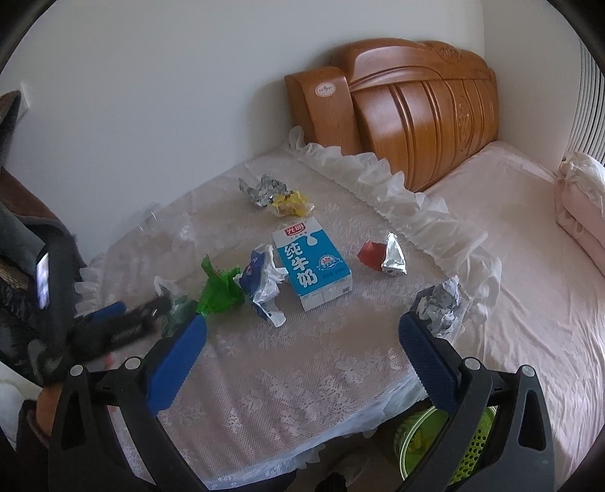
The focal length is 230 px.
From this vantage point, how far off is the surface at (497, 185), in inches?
approximately 30.2 in
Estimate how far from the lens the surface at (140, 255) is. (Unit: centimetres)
approximately 41.1 cm
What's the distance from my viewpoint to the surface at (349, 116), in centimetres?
approximately 51.8 cm
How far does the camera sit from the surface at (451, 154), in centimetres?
approximately 77.8 cm
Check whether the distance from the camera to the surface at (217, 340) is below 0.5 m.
yes
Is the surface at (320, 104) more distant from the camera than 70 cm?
no
